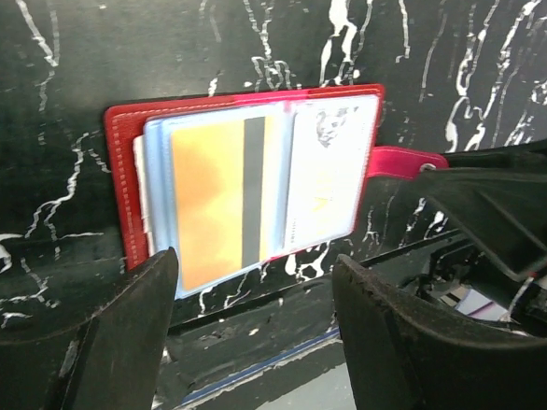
For my depth test, please say which of the surface at x=32, y=295 and the surface at x=125, y=13 is the farther object. the surface at x=32, y=295
For my depth test, please say which of the surface at x=119, y=27 and the surface at x=252, y=111 is the farther object. the surface at x=252, y=111
For my depth test, please say which of the surface at x=166, y=164 and the surface at x=122, y=272 is the farther object. the surface at x=122, y=272
How far away from the viewer does the surface at x=315, y=74 sit, in mm? A rough figure will do. approx. 194 millimeters
Roughly how far is the surface at x=252, y=111 from the surface at x=122, y=272 in the actual scene, in mm? A rough figure will do. approx. 100 millimeters
In three-dimensional space, how far apart are the surface at x=119, y=27 and the surface at x=315, y=74, in mm? A rough figure will do. approx. 100 millimeters
what's the real distance the surface at x=125, y=13 to the surface at x=32, y=295
In mm, please. A rough figure will do. approx. 123 millimeters
